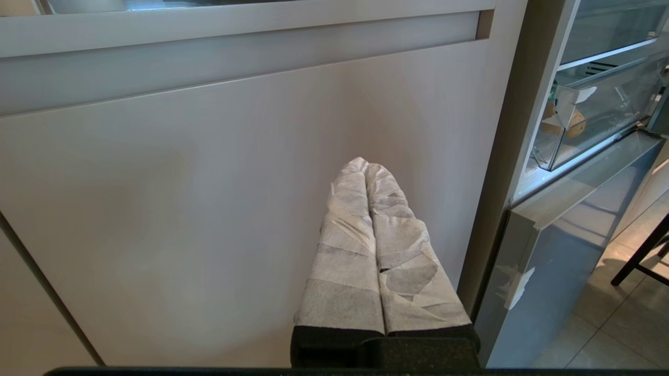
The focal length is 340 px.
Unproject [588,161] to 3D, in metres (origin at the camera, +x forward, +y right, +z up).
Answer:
(0.721, 0.543, 0.071)

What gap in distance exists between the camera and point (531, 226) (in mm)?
555

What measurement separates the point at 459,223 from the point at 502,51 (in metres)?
0.263

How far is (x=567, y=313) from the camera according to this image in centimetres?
113.5

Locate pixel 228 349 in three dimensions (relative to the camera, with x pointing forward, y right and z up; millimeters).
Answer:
(369, -112, -167)

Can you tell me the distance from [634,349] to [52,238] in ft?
5.523

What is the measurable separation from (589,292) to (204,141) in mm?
1719

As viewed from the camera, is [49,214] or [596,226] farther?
[596,226]

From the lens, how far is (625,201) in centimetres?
87.5

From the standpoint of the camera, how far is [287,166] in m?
0.307

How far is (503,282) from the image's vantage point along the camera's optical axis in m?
0.641

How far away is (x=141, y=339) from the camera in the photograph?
30.1 cm

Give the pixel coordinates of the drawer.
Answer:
(601, 120)

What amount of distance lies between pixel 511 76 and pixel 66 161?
52.5 centimetres

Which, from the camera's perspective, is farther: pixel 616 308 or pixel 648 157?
pixel 616 308

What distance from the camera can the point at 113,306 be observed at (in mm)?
272

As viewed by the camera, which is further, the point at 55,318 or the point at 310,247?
the point at 310,247

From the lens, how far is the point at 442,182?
471 millimetres
